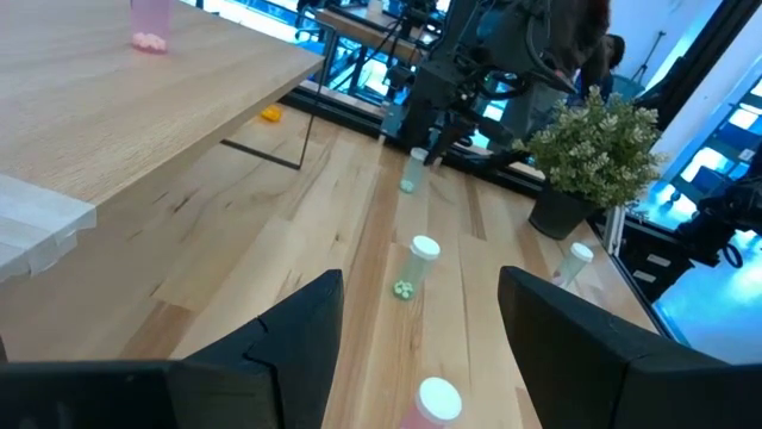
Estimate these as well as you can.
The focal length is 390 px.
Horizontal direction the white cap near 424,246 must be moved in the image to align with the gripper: left.
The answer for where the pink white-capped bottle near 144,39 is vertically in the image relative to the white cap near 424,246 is up.
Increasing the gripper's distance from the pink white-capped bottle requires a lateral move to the right.
